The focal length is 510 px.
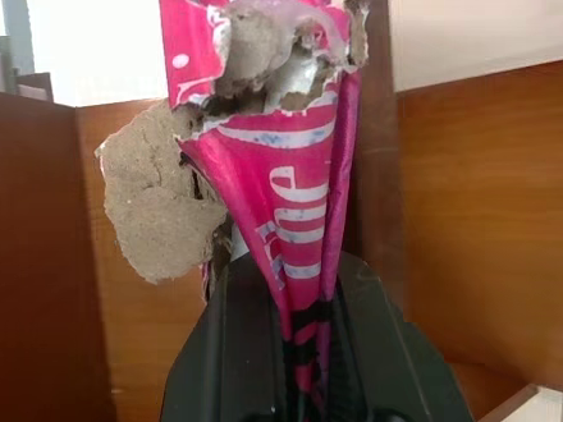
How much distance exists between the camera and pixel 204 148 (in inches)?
2.64

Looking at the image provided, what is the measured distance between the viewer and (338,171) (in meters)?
0.071

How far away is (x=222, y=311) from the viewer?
0.070 metres

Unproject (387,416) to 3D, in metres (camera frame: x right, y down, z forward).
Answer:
(0.013, 0.025, 0.061)

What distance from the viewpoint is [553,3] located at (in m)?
0.255

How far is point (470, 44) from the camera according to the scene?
0.287 metres

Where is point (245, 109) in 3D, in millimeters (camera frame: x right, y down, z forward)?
(-5, -13, 65)

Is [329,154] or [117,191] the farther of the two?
[117,191]

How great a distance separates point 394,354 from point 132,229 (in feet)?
0.203

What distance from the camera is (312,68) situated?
64 millimetres

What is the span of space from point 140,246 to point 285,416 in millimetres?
57

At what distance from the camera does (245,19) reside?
0.062m

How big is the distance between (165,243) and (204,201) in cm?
1.3

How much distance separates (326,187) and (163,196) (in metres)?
0.045

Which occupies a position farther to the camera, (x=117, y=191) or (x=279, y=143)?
(x=117, y=191)

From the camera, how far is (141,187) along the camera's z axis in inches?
4.05

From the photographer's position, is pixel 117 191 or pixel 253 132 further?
pixel 117 191

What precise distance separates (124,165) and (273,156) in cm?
4.9

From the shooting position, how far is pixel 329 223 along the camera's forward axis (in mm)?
71

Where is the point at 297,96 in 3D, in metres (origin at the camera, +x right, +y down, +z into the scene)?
(0.002, -0.014, 0.064)
